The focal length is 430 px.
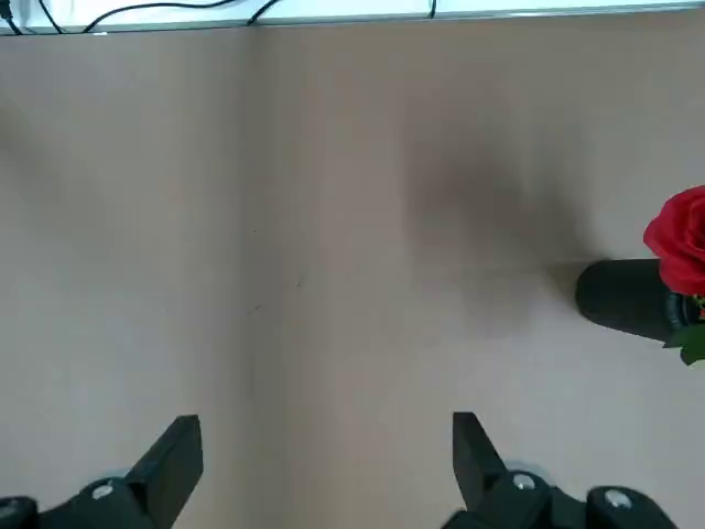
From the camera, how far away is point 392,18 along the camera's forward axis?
63.0 cm

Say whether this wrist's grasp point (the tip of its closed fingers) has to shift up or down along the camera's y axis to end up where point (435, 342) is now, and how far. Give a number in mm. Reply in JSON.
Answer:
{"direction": "down", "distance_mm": 56}

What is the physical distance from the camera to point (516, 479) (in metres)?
0.099

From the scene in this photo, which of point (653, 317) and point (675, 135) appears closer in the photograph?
point (653, 317)

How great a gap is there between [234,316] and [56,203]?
1.033ft

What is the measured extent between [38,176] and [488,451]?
74.6cm

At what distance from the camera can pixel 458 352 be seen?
0.624 m

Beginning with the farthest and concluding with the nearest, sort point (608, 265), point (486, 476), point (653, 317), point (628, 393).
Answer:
point (628, 393), point (608, 265), point (653, 317), point (486, 476)

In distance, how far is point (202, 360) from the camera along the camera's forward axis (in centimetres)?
62.6

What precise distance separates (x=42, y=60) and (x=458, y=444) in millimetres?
792

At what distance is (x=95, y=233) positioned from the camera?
628 millimetres

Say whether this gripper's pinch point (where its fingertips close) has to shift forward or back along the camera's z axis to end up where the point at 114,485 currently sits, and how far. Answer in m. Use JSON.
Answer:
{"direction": "back", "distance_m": 0.056}

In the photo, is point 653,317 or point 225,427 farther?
point 225,427

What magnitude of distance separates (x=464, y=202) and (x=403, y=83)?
19.7 centimetres

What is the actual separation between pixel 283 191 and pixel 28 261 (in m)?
0.395

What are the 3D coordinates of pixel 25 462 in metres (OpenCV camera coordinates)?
(-0.484, 0.289, 0.626)

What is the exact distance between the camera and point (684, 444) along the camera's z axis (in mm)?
620

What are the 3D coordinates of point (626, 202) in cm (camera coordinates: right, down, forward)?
(40.1, -9.5, 62.3)

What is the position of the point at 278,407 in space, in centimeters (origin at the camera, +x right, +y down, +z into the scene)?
(-11.1, 20.7, 62.5)

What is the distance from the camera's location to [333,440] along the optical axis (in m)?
0.625

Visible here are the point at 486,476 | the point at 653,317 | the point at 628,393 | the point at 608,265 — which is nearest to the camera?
the point at 486,476

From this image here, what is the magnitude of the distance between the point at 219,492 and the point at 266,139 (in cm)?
52.5

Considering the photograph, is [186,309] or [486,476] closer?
[486,476]

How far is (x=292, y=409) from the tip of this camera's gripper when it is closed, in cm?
50.1

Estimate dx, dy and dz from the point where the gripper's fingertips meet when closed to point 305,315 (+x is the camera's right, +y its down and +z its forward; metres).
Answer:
(-0.062, 0.018, 0.470)

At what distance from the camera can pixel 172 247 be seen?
62.7cm

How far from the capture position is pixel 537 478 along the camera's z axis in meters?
0.098
